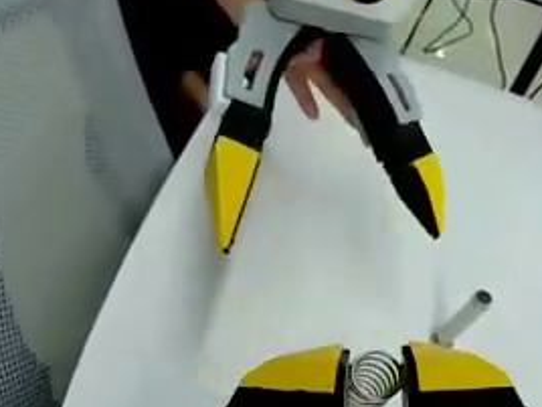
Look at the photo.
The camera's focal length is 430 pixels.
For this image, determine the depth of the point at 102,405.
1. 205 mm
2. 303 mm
1.
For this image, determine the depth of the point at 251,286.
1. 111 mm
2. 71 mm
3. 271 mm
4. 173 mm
3.
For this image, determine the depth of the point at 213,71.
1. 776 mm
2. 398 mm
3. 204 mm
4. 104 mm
3.
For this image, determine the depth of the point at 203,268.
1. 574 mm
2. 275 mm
2.
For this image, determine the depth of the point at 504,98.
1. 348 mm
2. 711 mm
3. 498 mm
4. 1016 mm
3.
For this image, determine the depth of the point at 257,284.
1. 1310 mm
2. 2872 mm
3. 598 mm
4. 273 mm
4.
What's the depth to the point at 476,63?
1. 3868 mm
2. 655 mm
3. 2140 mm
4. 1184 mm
3.
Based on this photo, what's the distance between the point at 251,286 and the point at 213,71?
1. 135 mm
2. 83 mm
1.
